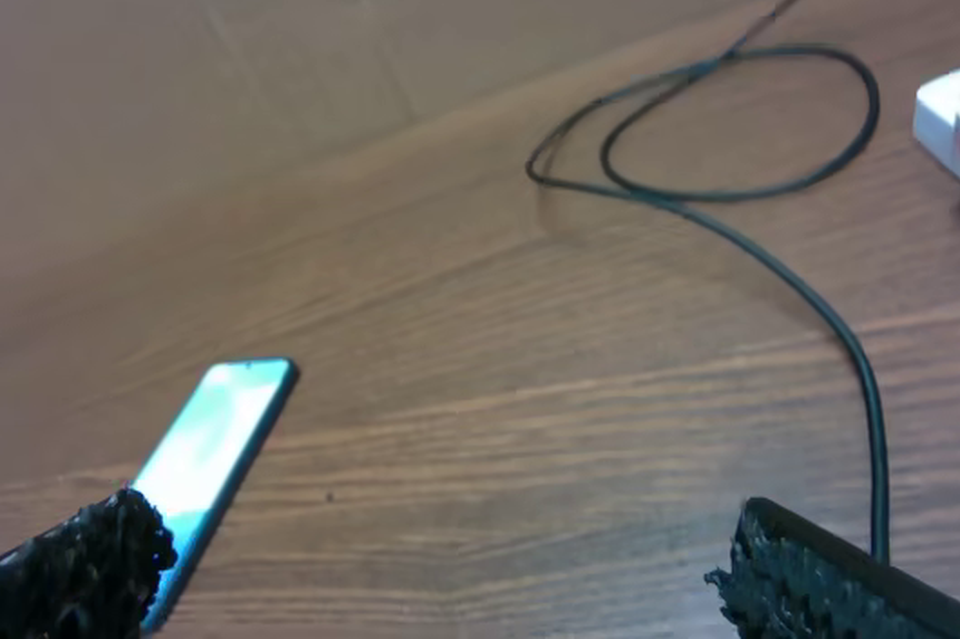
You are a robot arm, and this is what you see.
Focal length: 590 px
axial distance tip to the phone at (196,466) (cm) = 18.6
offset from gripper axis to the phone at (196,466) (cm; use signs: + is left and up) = [+14.2, -14.1]
